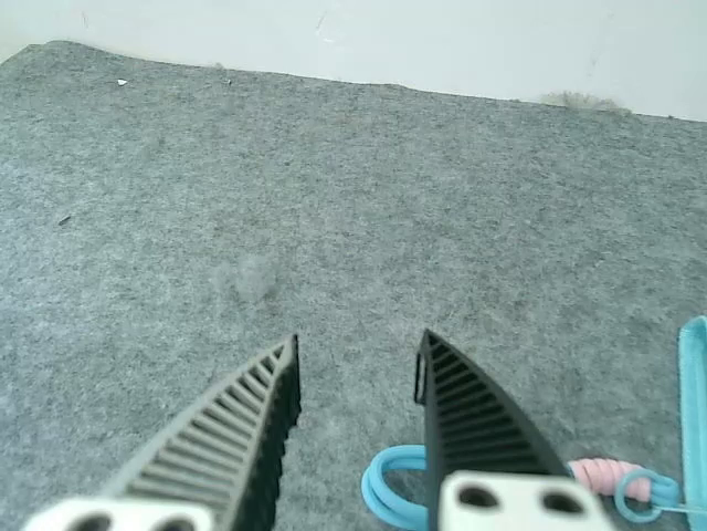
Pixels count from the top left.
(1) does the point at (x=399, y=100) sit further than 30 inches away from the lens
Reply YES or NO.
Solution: NO
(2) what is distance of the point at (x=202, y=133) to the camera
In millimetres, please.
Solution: 370
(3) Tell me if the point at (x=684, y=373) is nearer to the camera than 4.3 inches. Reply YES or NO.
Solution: NO
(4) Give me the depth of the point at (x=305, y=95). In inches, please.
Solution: 15.7
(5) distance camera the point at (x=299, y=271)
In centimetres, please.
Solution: 28.7
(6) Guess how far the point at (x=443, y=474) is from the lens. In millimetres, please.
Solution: 86
